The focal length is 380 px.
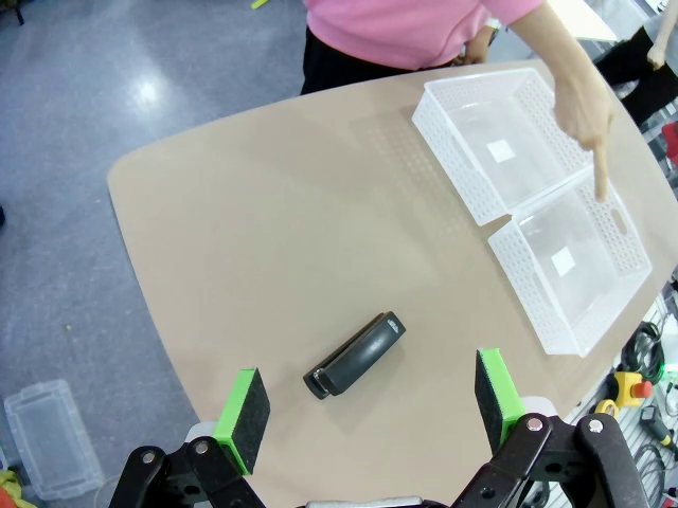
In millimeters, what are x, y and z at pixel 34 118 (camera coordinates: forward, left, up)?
(1271, 1398, 651)

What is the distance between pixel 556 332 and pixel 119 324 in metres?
1.252

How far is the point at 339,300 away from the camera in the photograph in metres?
0.441

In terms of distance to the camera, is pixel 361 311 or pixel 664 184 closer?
pixel 361 311

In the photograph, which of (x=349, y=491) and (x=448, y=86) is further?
(x=448, y=86)

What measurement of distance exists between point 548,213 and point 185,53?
173.5 cm

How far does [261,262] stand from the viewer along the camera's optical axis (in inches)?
16.96

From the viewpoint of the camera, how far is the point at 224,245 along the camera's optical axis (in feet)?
1.395

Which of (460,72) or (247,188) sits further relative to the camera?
(460,72)

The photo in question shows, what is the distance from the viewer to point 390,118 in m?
0.544

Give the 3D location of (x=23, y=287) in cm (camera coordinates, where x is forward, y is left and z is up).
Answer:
(107.0, 116.1, -10.1)

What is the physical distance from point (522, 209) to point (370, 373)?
0.286m

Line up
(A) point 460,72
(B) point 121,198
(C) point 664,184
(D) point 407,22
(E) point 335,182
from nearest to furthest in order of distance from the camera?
1. (B) point 121,198
2. (E) point 335,182
3. (D) point 407,22
4. (A) point 460,72
5. (C) point 664,184

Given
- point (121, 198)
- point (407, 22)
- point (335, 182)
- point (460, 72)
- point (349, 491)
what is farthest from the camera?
point (460, 72)

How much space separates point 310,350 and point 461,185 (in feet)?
1.013

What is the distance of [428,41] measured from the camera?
60.1 cm

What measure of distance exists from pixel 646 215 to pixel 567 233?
34.9 centimetres

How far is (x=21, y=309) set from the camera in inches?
41.14

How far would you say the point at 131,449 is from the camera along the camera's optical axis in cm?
102.7

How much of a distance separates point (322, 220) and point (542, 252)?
0.352 meters

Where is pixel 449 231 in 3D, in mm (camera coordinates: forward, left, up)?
(512, -151, 39)

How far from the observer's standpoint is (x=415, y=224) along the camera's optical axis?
1.638 feet

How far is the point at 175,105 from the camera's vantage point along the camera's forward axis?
1.468 meters
